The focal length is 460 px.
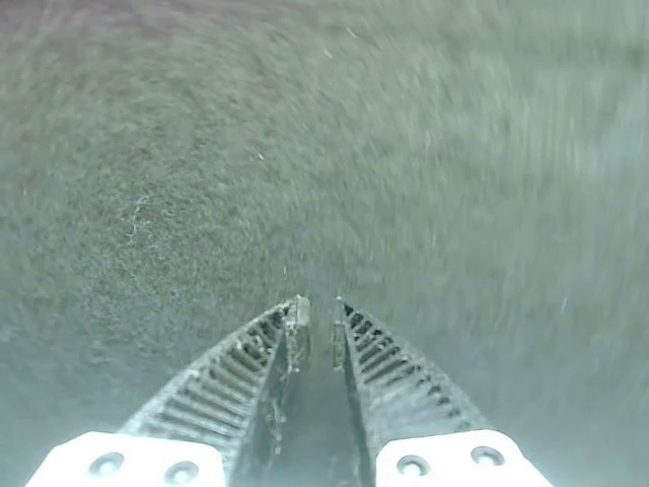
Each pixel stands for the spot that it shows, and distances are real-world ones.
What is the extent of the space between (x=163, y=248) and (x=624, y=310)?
0.148m

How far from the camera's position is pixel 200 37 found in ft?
0.549

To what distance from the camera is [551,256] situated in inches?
5.84

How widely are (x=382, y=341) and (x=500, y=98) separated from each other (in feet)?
0.325

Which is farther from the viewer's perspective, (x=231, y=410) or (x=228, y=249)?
(x=228, y=249)

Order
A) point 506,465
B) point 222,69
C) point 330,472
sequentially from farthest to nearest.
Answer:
1. point 222,69
2. point 330,472
3. point 506,465

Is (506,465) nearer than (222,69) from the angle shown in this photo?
Yes

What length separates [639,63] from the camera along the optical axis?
159 millimetres

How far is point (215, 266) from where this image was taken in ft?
0.497

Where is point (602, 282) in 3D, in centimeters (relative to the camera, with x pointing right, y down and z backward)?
(9.0, 1.4, -14.6)

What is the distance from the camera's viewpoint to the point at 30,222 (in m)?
0.157

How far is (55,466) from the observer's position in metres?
0.073

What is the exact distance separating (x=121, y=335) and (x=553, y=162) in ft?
0.500

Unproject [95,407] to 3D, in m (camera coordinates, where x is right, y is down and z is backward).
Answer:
(-0.069, 0.052, -0.143)

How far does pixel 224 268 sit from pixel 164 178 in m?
0.038

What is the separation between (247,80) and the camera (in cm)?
16.3

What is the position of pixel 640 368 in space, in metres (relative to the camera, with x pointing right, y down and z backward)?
(0.098, 0.040, -0.141)

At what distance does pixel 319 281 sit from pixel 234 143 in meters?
0.056

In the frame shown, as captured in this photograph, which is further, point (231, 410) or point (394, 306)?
point (394, 306)

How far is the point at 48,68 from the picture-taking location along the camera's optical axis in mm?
166

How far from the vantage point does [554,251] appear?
0.487 ft

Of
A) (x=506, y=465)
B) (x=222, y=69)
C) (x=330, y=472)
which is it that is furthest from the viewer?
(x=222, y=69)

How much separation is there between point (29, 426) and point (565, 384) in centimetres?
16.7
